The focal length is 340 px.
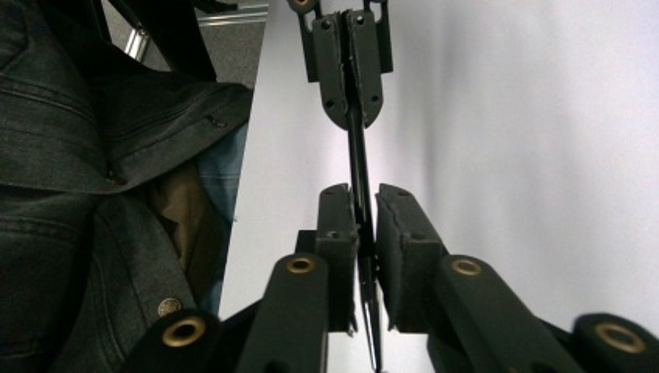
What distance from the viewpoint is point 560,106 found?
204 millimetres

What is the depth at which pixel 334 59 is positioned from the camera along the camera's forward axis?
0.102 meters

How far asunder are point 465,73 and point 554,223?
0.109 metres

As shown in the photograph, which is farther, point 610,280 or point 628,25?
point 628,25

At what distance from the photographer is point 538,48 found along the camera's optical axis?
0.221 meters

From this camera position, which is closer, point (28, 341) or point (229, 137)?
point (28, 341)

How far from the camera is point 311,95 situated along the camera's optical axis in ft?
0.788

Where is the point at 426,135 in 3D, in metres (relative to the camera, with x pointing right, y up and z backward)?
(0.061, 0.032, -0.213)

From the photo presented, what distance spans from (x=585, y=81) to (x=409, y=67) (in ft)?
0.352

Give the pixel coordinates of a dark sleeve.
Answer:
[84,101]

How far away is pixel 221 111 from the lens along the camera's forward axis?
1.124ft

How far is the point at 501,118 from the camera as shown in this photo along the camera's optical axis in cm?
20.8

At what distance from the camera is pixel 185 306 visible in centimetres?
27.8

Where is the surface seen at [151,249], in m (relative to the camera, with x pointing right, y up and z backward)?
(-0.149, -0.053, -0.283)

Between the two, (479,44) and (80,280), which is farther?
(80,280)

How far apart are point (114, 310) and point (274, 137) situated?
7.55 inches

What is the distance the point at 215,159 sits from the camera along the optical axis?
32.2cm

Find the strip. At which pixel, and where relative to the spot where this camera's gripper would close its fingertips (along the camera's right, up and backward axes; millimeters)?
[358,156], offset (0, 16, 7)

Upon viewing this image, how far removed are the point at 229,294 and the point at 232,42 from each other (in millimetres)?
1017
